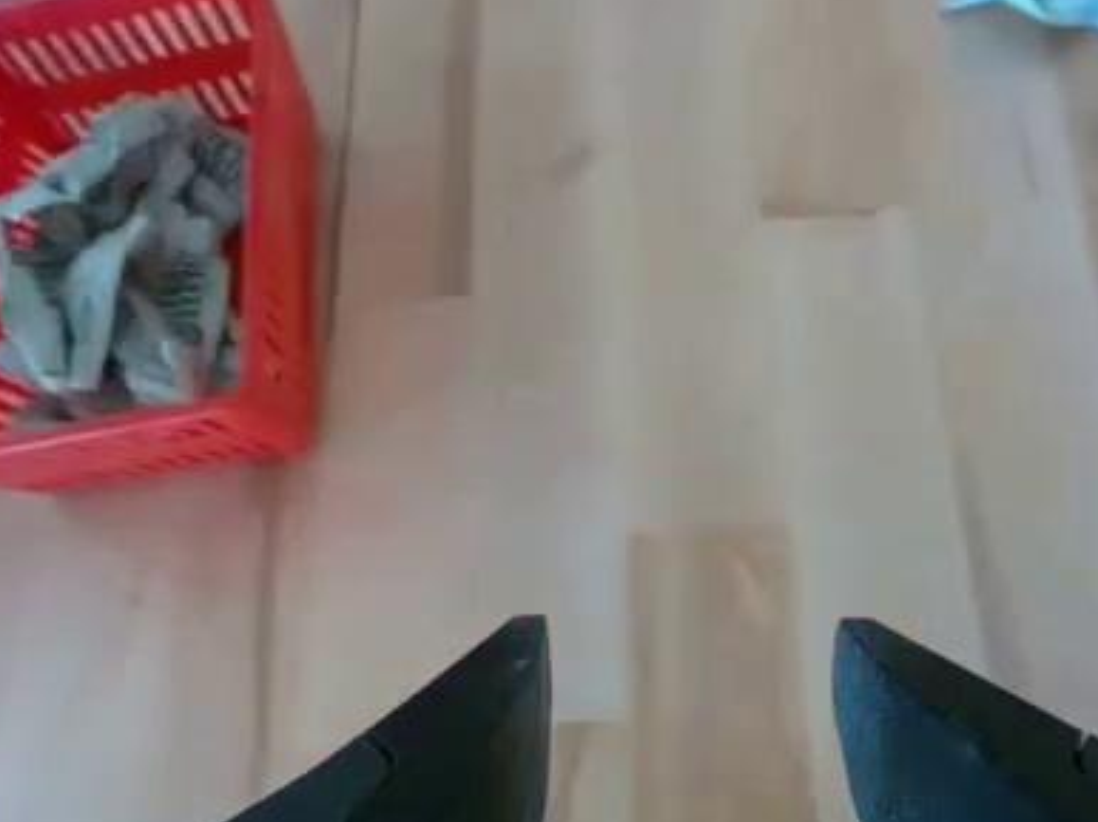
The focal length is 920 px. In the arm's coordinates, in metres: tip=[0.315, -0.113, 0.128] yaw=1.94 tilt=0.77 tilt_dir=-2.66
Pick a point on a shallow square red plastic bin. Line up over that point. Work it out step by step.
Shallow square red plastic bin: pixel (29, 58)
Spot straight below the gripper: (708, 782)
Gap right in the picture ≈ -0.200 m
Gap up in the picture ≈ 0.212 m
Picture right, in the arm's axes = (cos(yaw), sin(yaw)) = (cos(1.94), sin(1.94)) = (-0.361, 0.933)
Picture up, in the arm's axes = (-sin(yaw), cos(yaw)) = (-0.933, -0.361)
Move = gap right · picture right + gap up · picture up = -0.200 · (-0.361, 0.933) + 0.212 · (-0.933, -0.361) = (-0.126, -0.263) m
New position = tip + move = (0.315, -0.113) + (-0.126, -0.263) = (0.189, -0.376) m
Length of the move = √((-0.126)² + (-0.263)²) = 0.292 m
Already lined up (within 0.02 m)? 0.292 ≥ 0.02, so no
